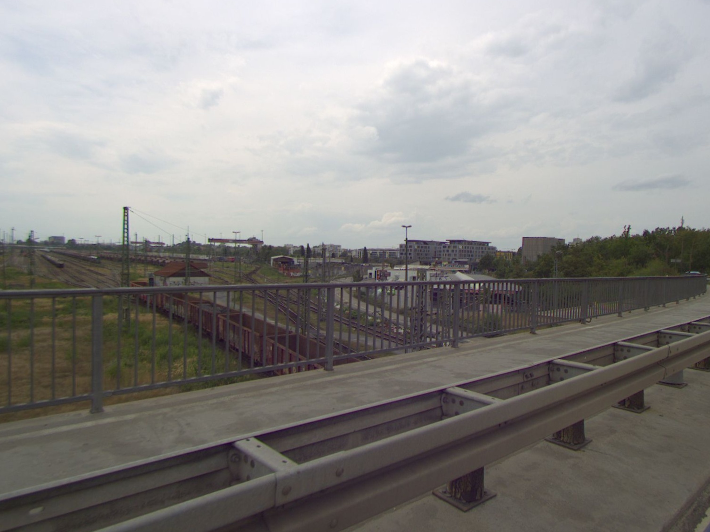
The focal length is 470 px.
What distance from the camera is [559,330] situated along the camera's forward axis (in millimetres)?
8781

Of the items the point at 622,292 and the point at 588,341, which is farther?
the point at 622,292

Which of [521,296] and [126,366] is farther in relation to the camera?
[126,366]

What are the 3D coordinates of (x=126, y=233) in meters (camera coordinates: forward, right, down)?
(53.64, -25.57, -3.49)

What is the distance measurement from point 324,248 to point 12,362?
125 feet

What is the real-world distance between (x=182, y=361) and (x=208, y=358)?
1.98 m

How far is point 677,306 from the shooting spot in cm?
1459

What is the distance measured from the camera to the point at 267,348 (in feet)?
123

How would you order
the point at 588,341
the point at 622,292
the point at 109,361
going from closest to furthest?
the point at 588,341 → the point at 622,292 → the point at 109,361

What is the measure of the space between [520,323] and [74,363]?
142 ft

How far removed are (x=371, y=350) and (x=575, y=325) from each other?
38.6m

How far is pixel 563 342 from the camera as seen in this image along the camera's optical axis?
24.9 feet

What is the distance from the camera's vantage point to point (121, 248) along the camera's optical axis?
176ft

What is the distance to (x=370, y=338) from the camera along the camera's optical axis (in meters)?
55.6

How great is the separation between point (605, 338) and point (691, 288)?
534 inches

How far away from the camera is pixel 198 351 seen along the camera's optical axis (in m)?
41.4

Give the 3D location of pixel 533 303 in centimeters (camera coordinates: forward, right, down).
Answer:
(838, 326, 66)

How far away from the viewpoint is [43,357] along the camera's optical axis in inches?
1715

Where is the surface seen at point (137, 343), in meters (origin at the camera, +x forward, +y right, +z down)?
(47.58, -21.56, 7.42)

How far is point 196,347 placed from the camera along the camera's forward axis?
45275mm

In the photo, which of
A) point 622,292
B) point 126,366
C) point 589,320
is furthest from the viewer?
point 126,366

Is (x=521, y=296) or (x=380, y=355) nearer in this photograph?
(x=521, y=296)

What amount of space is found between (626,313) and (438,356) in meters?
29.2
